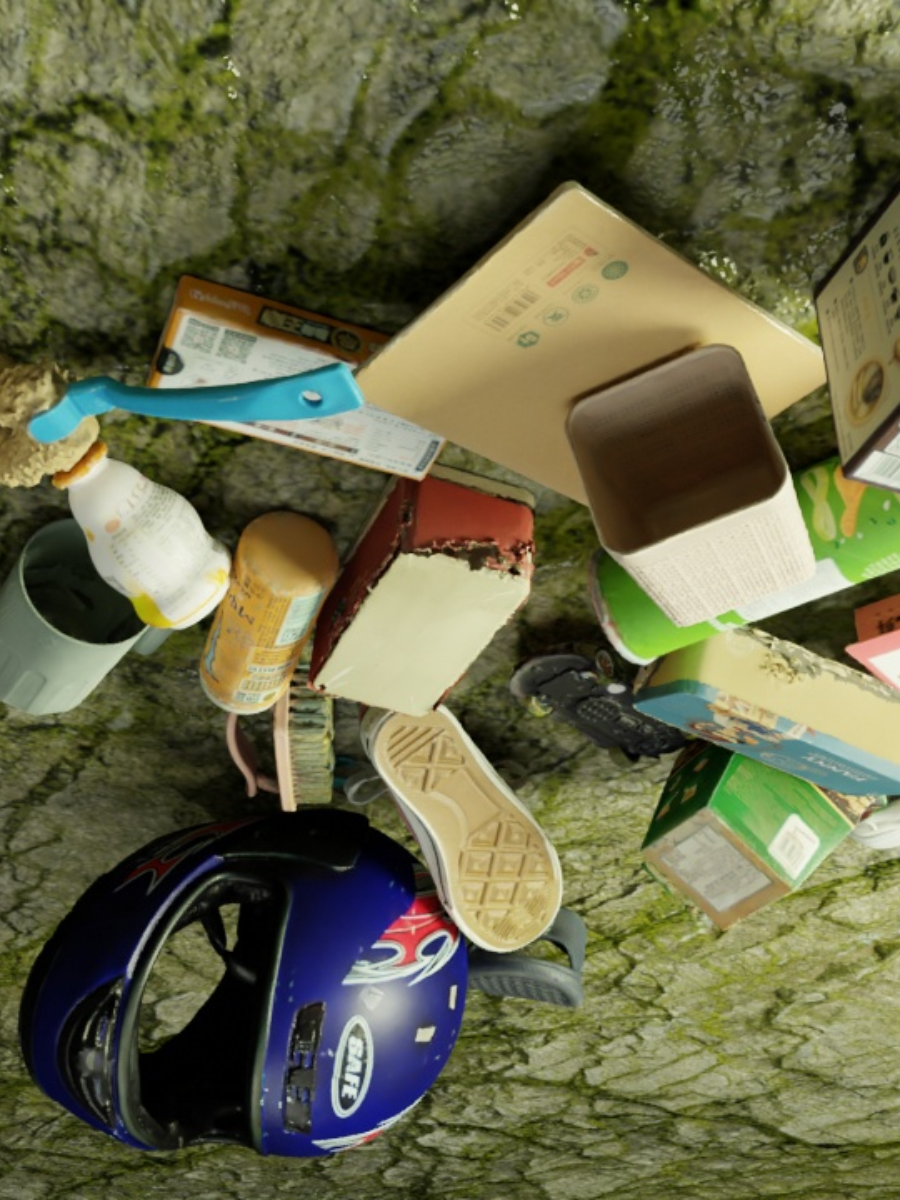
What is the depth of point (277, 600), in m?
0.885
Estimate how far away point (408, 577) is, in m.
0.843
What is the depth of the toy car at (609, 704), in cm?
99.2
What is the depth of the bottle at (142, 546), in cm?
84.3
